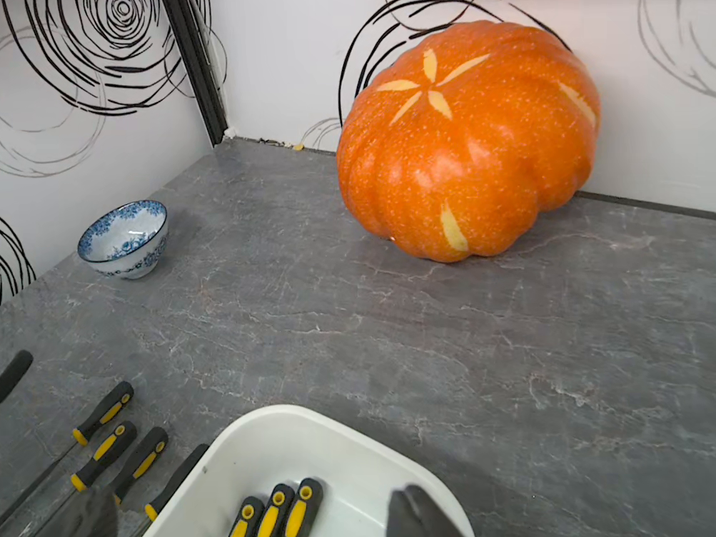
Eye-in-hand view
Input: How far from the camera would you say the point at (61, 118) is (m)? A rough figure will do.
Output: The point at (61, 118) sits about 0.63 metres away.
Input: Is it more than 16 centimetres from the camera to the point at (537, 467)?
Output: Yes.
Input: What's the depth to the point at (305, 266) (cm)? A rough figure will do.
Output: Roughly 53 centimetres from the viewpoint.
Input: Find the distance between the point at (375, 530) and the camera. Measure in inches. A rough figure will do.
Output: Maybe 13 inches.
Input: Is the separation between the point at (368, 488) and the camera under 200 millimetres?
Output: No.
